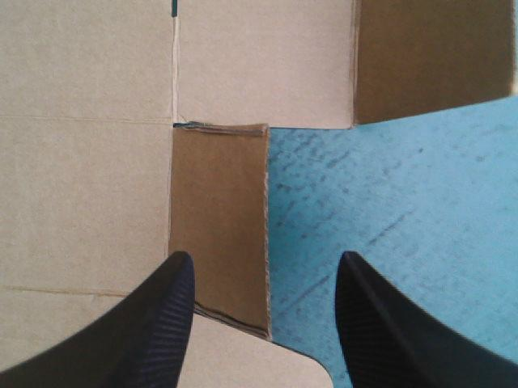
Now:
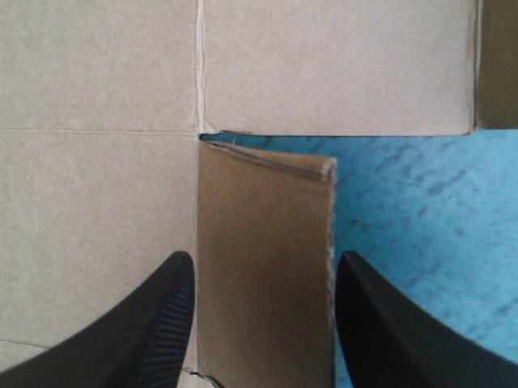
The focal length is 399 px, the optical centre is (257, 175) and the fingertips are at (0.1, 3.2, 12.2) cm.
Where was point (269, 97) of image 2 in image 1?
[224, 99]
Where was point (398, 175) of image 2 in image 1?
[309, 155]
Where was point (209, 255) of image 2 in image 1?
[180, 207]
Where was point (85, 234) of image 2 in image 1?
[79, 197]
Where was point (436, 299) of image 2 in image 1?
[332, 236]
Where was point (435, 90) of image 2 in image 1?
[331, 99]
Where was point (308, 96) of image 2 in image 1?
[251, 100]
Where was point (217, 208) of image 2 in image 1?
[188, 172]
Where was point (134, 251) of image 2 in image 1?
[120, 210]
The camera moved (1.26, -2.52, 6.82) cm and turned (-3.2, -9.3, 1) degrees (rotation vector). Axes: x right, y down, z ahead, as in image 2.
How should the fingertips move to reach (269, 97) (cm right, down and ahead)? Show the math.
Match in image 1: (224, 99)
Lens distortion: small
Corrected for the turn = (224, 99) rotated by (3.2, 9.3, -1) degrees = (287, 76)
Disparity in y = 76 − 97 = -21 px
Pixels from centre = 76 − 175 = -99 px
Depth = (focal length × move down − pixels from centre × move ahead) / disparity = (399 × (-2.52) − (-99) × 6.82) / (-21) = (-1005.48 − (-675.18)) / (-21) = -330.3 / (-21) = 15.7 cm
Right of the camera = (x − centre x) × depth / focal length = (269 − 257) × 15.7 / 399 = 0.5 cm
Down from the camera = (y − centre y) × depth / focal length = (97 − 175) × 15.7 / 399 = -3.1 cm
Offset = (right, down, depth) − fingertips = (0.5, -3.1, 15.7) − (0.1, 3.2, 12.2) = (0.4, -6.3, 3.5) cm
Between the fingers? no
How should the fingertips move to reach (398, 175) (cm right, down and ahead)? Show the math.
Match in image 1: (309, 155)
Lens distortion: small
Corrected for the turn = (309, 155) rotated by (3.2, 9.3, -1) degrees = (377, 130)
Disparity in y = 130 − 175 = -45 px
Pixels from centre = 130 − 175 = -45 px
Depth = (focal length × move down − pixels from centre × move ahead) / disparity = (399 × (-2.52) − (-45) × 6.82) / (-45) = (-1005.48 − (-306.9)) / (-45) = -698.58 / (-45) = 15.5 cm
Right of the camera = (x − centre x) × depth / focal length = (398 − 257) × 15.5 / 399 = 5.5 cm
Down from the camera = (y − centre y) × depth / focal length = (175 − 175) × 15.5 / 399 = 0.0 cm
Offset = (right, down, depth) − fingertips = (5.5, 0.0, 15.5) − (0.1, 3.2, 12.2) = (5.4, -3.2, 3.3) cm
Between the fingers? no
